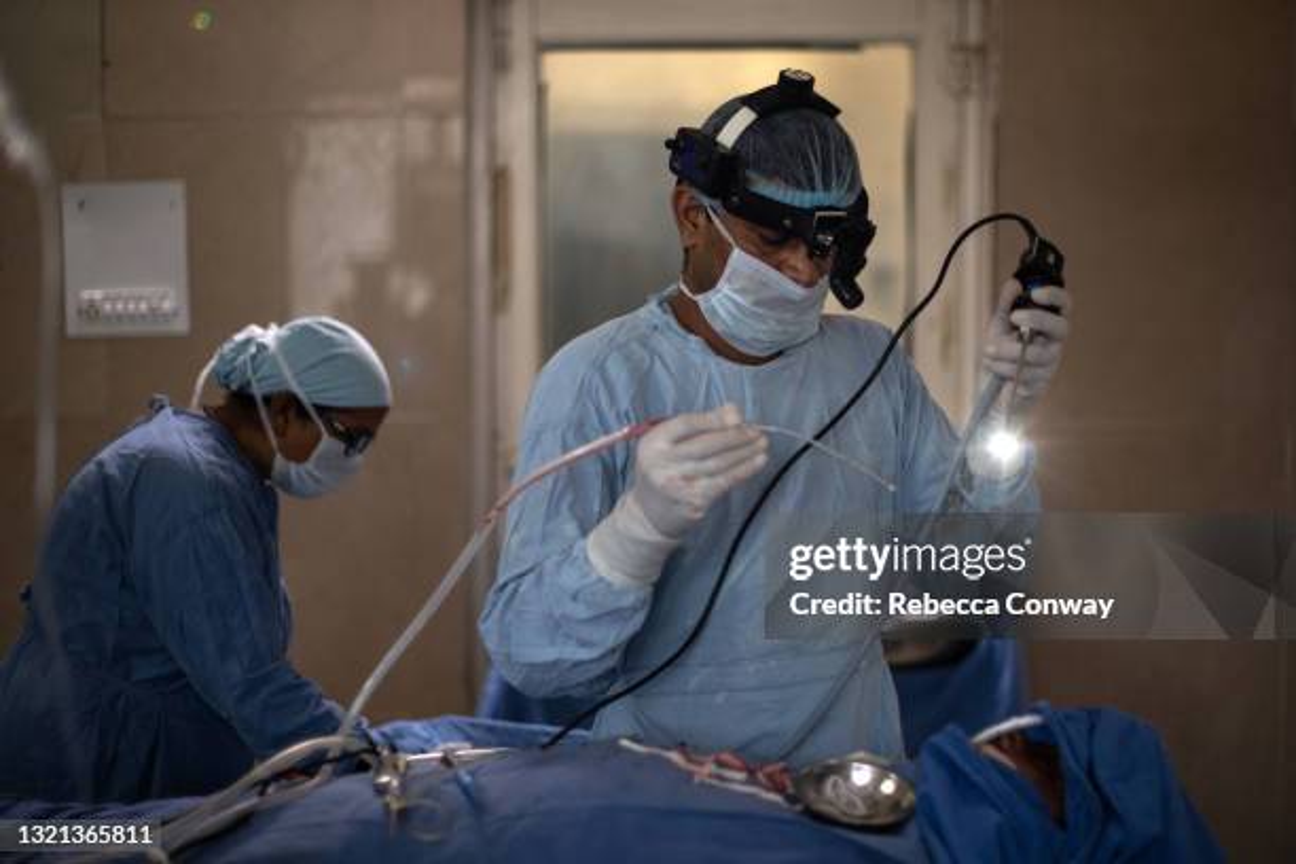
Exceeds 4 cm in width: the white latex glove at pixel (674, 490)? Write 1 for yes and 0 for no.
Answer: 1
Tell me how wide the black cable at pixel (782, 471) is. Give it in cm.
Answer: About 0.7 cm
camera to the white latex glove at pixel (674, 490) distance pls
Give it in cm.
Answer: About 167.8 cm
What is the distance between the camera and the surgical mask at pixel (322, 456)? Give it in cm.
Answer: About 224.1 cm
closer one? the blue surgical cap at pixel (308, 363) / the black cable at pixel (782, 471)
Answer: The black cable
